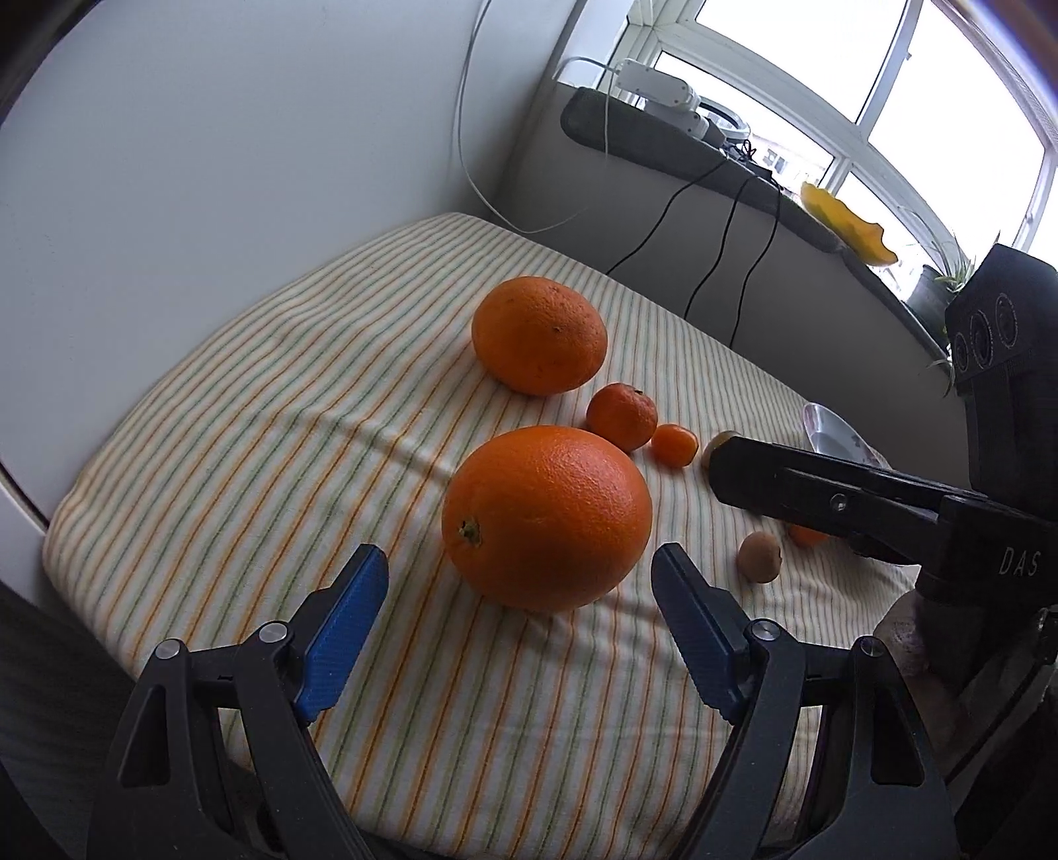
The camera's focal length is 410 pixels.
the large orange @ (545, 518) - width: 6.7 centimetres
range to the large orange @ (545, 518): 11.1 centimetres
